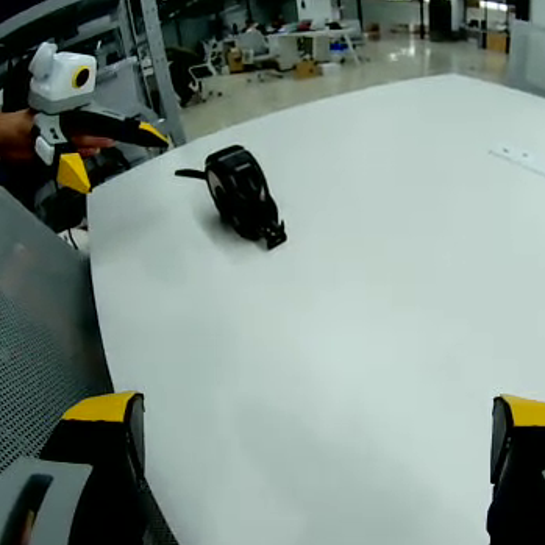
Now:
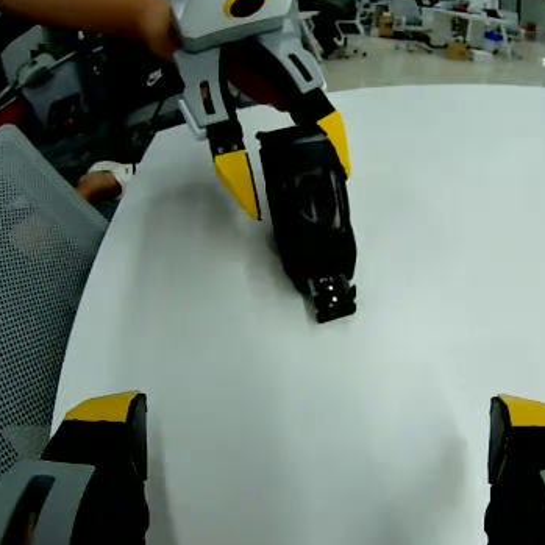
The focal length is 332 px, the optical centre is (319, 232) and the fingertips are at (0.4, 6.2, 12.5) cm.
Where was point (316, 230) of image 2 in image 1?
[249, 203]
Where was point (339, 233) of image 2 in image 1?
[265, 202]
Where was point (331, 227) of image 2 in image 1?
[259, 199]
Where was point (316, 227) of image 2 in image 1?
[248, 202]
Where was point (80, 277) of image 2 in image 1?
[80, 303]
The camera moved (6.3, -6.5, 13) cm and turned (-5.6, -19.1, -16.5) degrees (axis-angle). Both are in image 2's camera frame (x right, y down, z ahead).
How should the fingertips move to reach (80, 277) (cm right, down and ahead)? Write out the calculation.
In image 1: (80, 303)
Lens distortion: large, but it has little effect on this depth
With the camera's turn undone = (80, 303) rotated by (5.6, 19.1, 16.5) degrees = (216, 217)
Parallax in x = 216 - 80 = 136 px
Pixels from centre = 216 - 319 = -103 px
Depth = (focal length * move right - pixels from centre * move ahead) / parallax = (332 * 6.3 - (-103) * 13) / 136 = (2091.6 - (-1339)) / 136 = 3430.6 / 136 = 25.2 cm
Right of the camera ≈ -22.6 cm
Down from the camera ≈ 4.2 cm
Offset = (right, down, depth) - fingertips = (-22.6, 4.2, 25.2) - (0.4, 6.2, 12.5) = (-23.0, -2.0, 12.7) cm
Is that point where the fingertips would close? no
